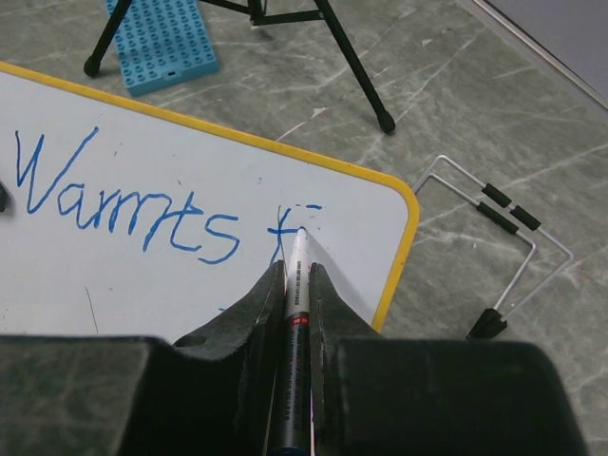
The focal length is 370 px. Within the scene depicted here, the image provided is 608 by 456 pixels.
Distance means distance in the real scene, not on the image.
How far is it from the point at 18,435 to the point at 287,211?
0.591 ft

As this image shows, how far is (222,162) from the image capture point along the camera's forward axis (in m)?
0.21

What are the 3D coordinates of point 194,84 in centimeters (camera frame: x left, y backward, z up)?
(16.3, -51.8, 19.8)

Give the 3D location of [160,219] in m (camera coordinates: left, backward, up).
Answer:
(0.092, -0.226, 0.004)

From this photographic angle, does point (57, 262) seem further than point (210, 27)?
No

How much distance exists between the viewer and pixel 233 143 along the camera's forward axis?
214 mm

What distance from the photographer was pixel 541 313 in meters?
0.41

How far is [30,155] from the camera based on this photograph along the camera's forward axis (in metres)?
0.24

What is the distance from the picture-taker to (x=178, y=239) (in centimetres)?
22.5

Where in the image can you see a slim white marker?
(298,249)

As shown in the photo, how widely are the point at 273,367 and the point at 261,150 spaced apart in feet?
0.44

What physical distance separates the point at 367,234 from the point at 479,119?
38.2cm

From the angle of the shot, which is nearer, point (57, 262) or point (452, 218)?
point (57, 262)

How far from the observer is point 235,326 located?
0.09m

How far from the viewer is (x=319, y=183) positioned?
0.665 ft

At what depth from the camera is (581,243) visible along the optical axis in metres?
0.43

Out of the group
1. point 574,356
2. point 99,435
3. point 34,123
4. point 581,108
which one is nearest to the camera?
point 99,435

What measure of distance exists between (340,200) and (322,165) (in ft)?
0.07
